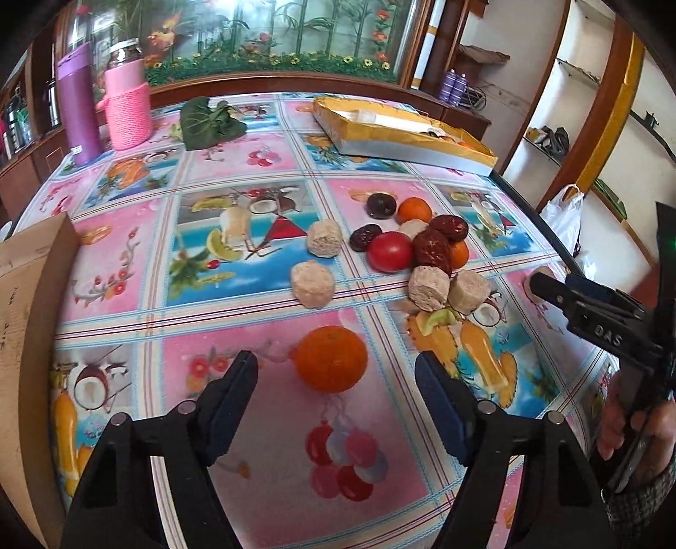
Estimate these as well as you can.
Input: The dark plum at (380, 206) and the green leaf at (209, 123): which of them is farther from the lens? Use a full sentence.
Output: Depth comparison of the dark plum at (380, 206) and the green leaf at (209, 123): the farther is the green leaf.
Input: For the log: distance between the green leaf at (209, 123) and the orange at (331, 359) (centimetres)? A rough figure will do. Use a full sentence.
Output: A straight line from the green leaf at (209, 123) to the orange at (331, 359) would be 34cm long.
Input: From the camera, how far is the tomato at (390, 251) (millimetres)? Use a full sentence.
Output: From where the picture was taken, the tomato at (390, 251) is about 176mm away.
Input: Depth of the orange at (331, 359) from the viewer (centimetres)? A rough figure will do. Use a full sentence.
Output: The estimated depth of the orange at (331, 359) from the camera is 11cm.
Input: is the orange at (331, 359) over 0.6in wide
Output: yes
